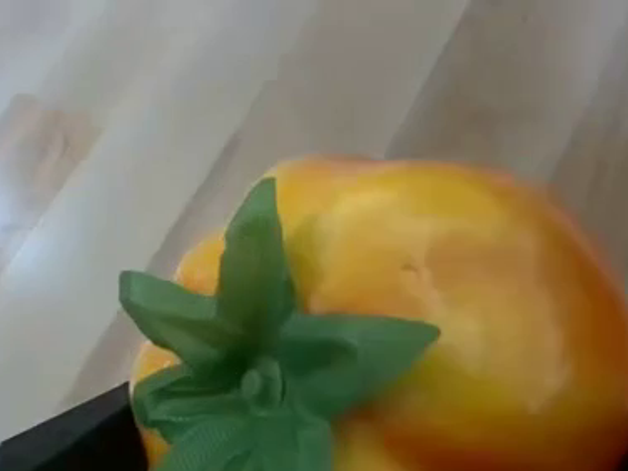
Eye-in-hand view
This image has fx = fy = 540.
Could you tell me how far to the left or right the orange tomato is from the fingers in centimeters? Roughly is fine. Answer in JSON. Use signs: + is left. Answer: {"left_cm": -1}
